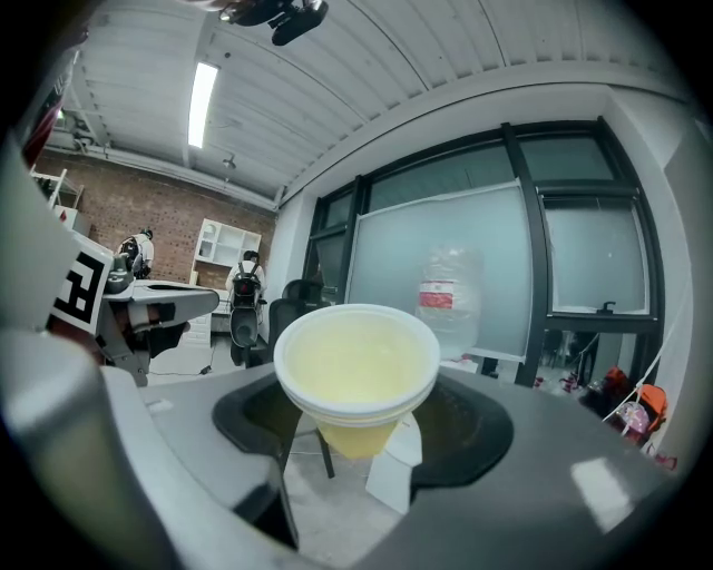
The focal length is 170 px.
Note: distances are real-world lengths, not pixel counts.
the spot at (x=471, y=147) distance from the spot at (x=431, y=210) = 30.5 in
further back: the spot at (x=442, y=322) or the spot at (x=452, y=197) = the spot at (x=452, y=197)
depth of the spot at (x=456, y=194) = 46.0 in
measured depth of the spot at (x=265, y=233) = 115.3 in
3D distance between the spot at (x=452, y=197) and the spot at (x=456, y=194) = 1.6 in
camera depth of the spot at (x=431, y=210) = 51.7 in
